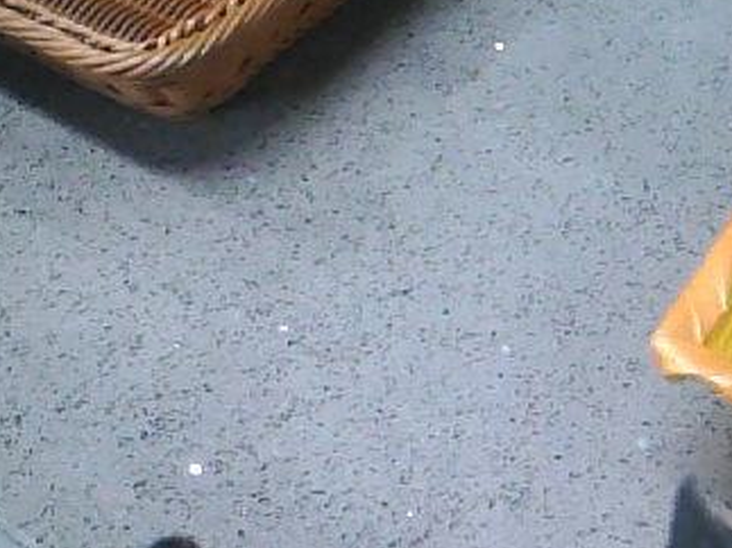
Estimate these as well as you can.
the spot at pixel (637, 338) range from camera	0.388 m
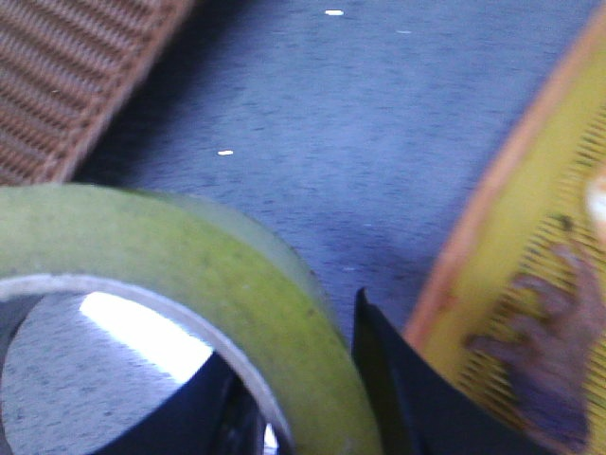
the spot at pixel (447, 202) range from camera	0.310 m
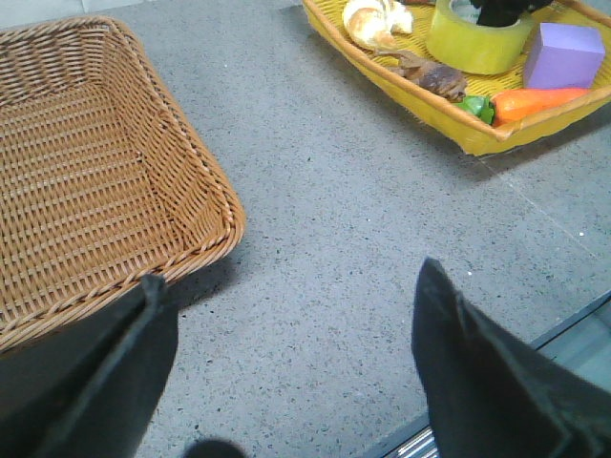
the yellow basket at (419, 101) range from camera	0.435 m
